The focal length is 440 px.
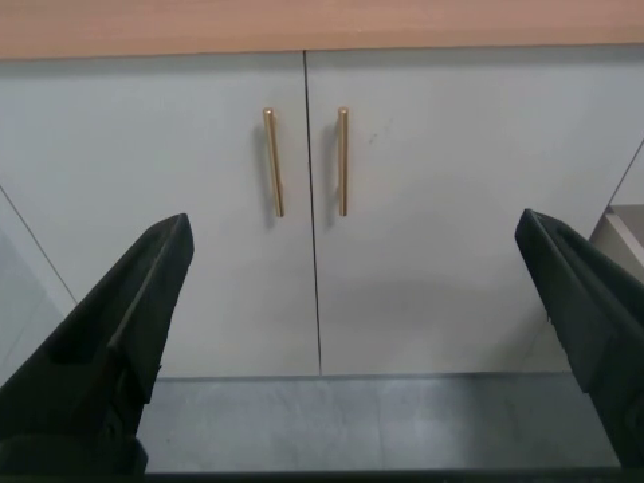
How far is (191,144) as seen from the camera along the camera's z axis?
0.51 metres

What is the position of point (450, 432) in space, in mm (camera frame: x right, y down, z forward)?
(271, 406, 919)

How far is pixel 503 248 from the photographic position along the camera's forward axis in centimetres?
65.4

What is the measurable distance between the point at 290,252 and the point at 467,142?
0.937ft

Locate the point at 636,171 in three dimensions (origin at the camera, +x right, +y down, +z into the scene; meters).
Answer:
(0.407, -0.091, 0.560)

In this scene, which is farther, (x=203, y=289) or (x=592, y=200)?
(x=203, y=289)

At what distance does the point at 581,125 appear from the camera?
1.671 feet

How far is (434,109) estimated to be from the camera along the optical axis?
19.23 inches

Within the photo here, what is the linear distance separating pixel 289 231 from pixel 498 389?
67.1 centimetres

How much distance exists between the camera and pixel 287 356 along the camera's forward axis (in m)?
0.85

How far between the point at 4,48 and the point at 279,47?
0.26 metres

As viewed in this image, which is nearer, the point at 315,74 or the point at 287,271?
the point at 315,74

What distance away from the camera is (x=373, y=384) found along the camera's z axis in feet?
3.27

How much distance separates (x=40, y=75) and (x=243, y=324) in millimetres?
470

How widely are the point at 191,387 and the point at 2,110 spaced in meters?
0.71

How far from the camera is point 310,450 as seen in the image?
897 mm

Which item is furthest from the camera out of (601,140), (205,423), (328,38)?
(205,423)

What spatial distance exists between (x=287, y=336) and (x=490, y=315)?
0.36 m

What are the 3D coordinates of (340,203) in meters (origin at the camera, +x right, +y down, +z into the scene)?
(0.023, -0.048, 0.552)

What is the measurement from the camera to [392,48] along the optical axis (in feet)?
1.44

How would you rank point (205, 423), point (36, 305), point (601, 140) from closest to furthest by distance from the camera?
1. point (601, 140)
2. point (36, 305)
3. point (205, 423)

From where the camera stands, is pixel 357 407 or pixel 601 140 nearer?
pixel 601 140

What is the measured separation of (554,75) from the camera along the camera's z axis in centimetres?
46.3
